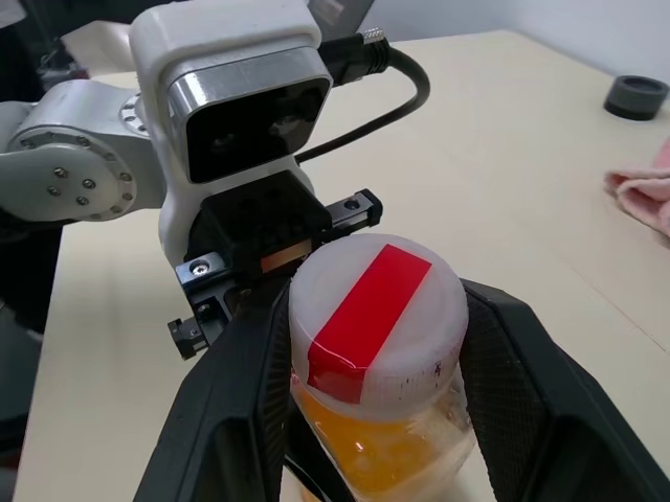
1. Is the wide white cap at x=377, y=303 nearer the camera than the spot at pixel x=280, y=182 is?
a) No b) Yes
b
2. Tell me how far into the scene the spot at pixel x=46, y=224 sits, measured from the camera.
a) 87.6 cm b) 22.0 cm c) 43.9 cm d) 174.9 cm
b
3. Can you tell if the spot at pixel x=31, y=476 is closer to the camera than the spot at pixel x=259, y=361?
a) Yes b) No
b
